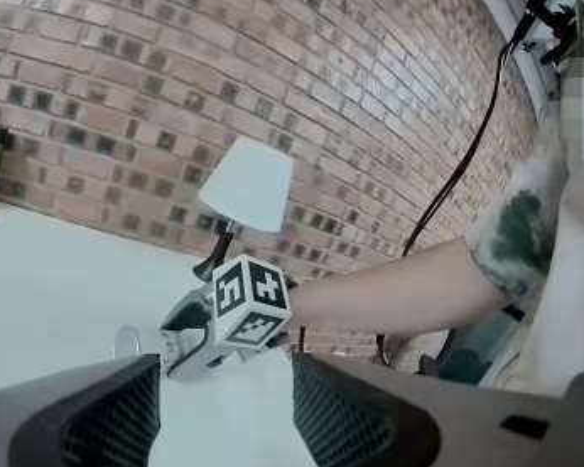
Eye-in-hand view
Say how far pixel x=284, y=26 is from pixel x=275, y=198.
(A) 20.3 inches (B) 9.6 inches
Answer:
A
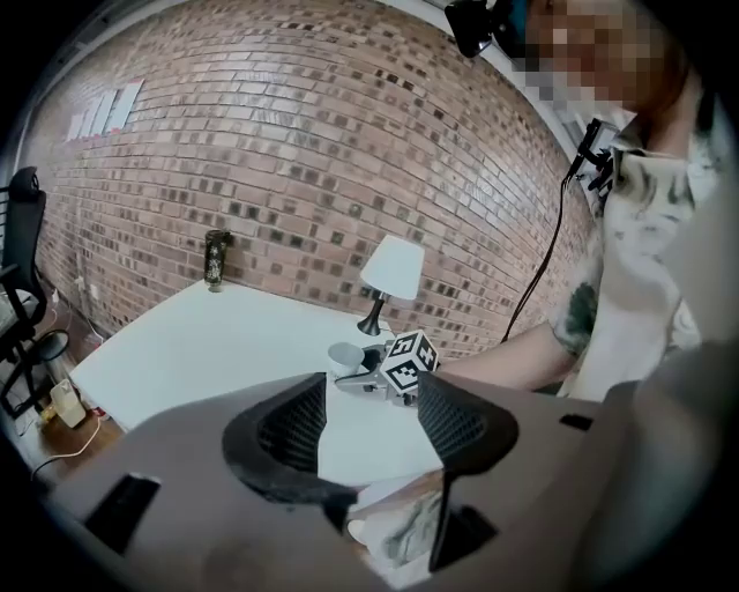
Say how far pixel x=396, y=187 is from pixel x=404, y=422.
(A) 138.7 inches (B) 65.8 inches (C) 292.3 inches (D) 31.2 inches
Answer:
D
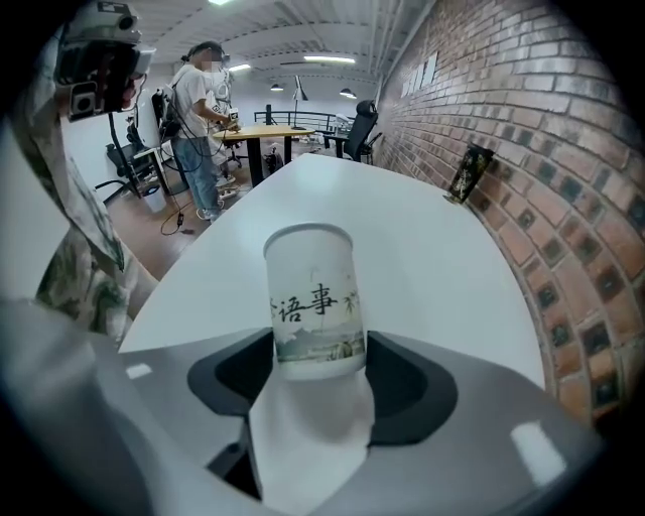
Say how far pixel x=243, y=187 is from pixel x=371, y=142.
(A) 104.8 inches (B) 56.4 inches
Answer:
A
